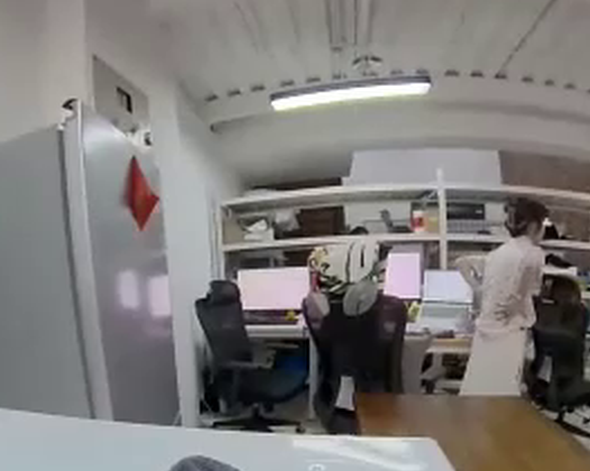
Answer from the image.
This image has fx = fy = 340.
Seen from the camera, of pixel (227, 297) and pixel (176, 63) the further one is pixel (176, 63).
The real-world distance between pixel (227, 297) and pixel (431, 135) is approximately 2.69 meters.
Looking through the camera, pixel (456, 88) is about 3.35 meters away.
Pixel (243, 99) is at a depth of 3.43 meters.
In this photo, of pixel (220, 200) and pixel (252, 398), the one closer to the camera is pixel (252, 398).
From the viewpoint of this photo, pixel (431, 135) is 3.65 meters away.
